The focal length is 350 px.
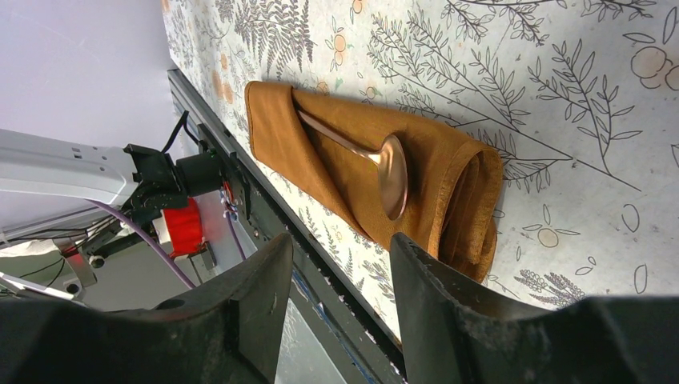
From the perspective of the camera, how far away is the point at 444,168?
15.9 cm

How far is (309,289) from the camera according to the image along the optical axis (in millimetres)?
416

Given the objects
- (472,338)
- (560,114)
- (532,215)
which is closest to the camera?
(472,338)

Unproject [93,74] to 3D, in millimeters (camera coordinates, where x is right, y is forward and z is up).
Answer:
(-465, 639, 228)

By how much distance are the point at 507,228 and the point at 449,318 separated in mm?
122

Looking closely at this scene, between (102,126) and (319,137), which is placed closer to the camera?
(319,137)

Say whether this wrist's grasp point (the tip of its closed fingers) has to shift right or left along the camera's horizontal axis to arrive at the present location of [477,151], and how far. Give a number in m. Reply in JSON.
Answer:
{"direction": "right", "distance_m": 0.059}

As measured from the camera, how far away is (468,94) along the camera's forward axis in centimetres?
16.7

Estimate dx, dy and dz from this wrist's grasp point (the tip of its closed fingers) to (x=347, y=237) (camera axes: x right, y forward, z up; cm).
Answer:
(0.5, 15.8, -1.8)

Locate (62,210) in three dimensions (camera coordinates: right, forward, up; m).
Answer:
(-0.607, 0.743, -0.032)

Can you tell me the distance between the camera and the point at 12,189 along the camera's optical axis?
0.363 meters

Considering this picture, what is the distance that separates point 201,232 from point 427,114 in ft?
2.962

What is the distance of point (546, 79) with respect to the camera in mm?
137

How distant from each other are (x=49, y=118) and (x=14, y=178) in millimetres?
374

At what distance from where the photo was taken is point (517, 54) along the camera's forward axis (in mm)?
143

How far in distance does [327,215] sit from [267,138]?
9.2 cm

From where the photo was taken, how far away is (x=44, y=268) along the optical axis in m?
0.798

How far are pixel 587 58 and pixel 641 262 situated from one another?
0.079 metres

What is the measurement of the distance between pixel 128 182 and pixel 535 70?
0.458 meters

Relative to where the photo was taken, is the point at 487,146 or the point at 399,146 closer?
the point at 487,146

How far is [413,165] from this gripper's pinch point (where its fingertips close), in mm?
66

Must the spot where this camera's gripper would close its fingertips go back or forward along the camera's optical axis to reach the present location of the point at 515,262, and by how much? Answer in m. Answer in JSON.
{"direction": "forward", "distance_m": 0.025}

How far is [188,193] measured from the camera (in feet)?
1.695

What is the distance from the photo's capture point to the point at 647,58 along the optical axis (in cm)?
11.1

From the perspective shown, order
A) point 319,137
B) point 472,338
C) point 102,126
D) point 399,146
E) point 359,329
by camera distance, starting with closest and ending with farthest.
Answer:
point 472,338
point 399,146
point 319,137
point 359,329
point 102,126

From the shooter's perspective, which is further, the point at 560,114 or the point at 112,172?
the point at 112,172

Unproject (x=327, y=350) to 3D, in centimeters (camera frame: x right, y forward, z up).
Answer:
(-1.8, 42.4, -18.9)
